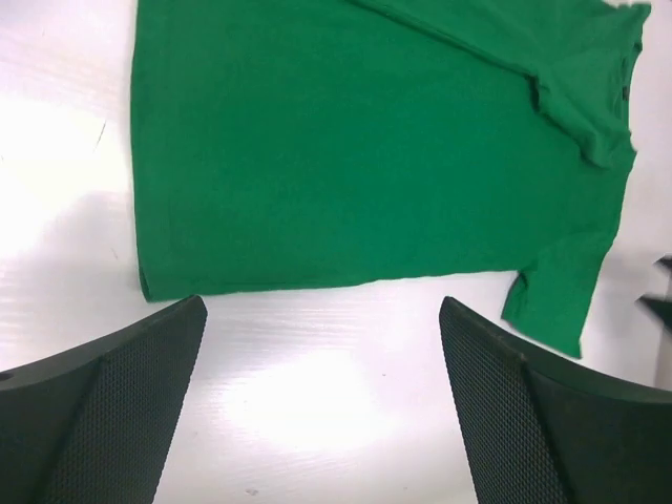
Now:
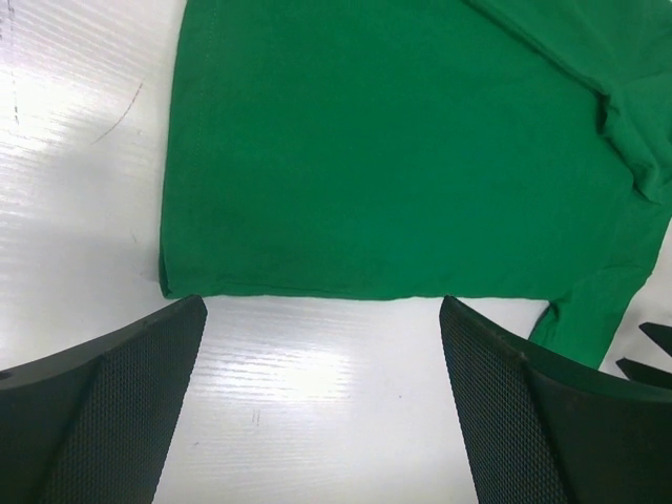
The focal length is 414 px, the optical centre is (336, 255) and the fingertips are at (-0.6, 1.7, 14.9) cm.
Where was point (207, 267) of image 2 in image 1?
[182, 273]
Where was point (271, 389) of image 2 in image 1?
[260, 378]
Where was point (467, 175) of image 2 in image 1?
[412, 165]
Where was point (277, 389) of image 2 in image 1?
[266, 378]
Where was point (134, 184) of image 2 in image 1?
[109, 208]
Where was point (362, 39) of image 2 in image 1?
[293, 60]
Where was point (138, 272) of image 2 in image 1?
[122, 284]
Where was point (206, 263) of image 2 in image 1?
[180, 269]
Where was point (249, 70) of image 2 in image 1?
[196, 100]
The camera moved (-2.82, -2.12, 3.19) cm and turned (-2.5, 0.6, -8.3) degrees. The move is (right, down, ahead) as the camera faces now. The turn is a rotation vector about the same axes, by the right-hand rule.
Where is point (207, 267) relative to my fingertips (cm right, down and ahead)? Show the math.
In image 1: (182, 273)
Lens distortion: small
Without the rotation = (182, 273) rotated by (2.5, -0.6, 8.3) degrees = (177, 232)
Disparity in y = 232 − 267 = -35 px
Pixels from centre = 232 − 255 = -23 px
Depth = (focal length × move down − pixels from centre × move ahead) ÷ disparity = (414 × (-2.12) − (-23) × 3.19) ÷ (-35) = (-877.68 − (-73.37)) ÷ (-35) = -804.31 ÷ (-35) = 23.0 cm
Right of the camera = (x − centre x) × depth ÷ focal length = (207 − 336) × 23.0 ÷ 414 = -7.2 cm
Down from the camera = (y − centre y) × depth ÷ focal length = (267 − 255) × 23.0 ÷ 414 = 0.7 cm
Offset = (right, down, depth) − fingertips = (-7.2, 0.7, 23.0) − (-0.6, 1.7, 14.9) = (-6.6, -1.0, 8.1) cm
Between the fingers? no
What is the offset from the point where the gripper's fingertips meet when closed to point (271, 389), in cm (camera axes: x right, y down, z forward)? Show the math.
In image 1: (260, 378)
Lens distortion: small
Without the rotation = (260, 378) rotated by (2.5, -0.6, 8.3) degrees = (241, 346)
Disparity in y = 346 − 389 = -43 px
Pixels from centre = 346 − 255 = 91 px
Depth = (focal length × move down − pixels from centre × move ahead) ÷ disparity = (414 × (-2.12) − 91 × 3.19) ÷ (-43) = (-877.68 − 290.29) ÷ (-43) = -1167.97 ÷ (-43) = 27.2 cm
Right of the camera = (x − centre x) × depth ÷ focal length = (271 − 336) × 27.2 ÷ 414 = -4.3 cm
Down from the camera = (y − centre y) × depth ÷ focal length = (389 − 255) × 27.2 ÷ 414 = 8.8 cm
Offset = (right, down, depth) − fingertips = (-4.3, 8.8, 27.2) − (-0.6, 1.7, 14.9) = (-3.7, 7.1, 12.3) cm
Between the fingers? no
